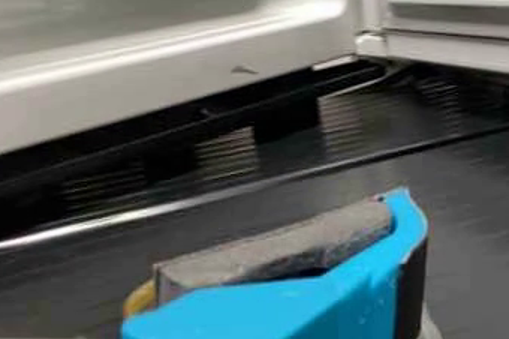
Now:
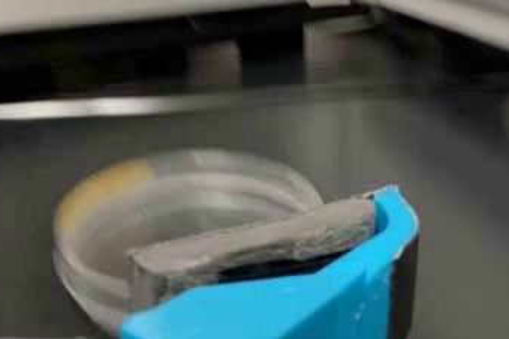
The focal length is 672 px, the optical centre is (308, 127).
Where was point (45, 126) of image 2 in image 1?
[62, 250]
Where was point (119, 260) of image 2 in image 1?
out of view
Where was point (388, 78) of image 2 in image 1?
[420, 138]
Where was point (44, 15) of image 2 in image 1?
[46, 129]
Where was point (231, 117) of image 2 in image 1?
[263, 207]
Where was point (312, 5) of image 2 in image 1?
[318, 69]
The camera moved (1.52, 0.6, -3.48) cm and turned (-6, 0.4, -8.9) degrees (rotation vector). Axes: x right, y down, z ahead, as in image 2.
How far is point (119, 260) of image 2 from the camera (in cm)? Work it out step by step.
In image 1: out of view, so can't triangulate
Estimated depth ≈ 24.1 cm
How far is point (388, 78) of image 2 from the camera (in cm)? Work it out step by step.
In image 1: (420, 138)
Lens distortion: small
With the camera's turn undone = (420, 138) rotated by (6, -0.4, 8.9) degrees = (418, 85)
Disparity in x = 418 - 388 = 30 px
Pixels from centre = 418 - 308 = 110 px
Depth = (focal length * move right - pixels from centre * move ahead) / disparity = (672 * 1.52 - 110 * (-3.48)) / 30 = (1021.44 - (-382.8)) / 30 = 1404.24 / 30 = 46.8 cm
